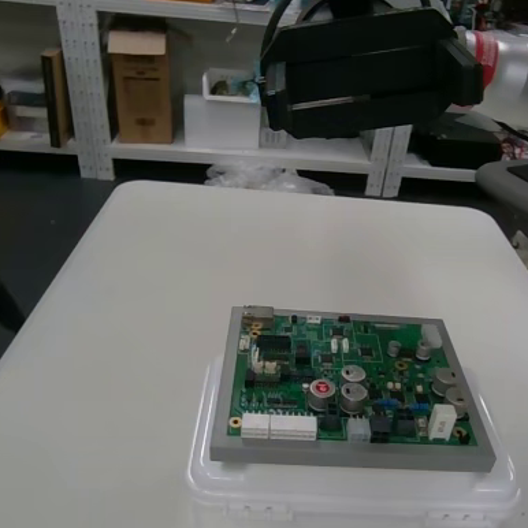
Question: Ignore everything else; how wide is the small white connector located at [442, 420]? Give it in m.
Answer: 0.018 metres

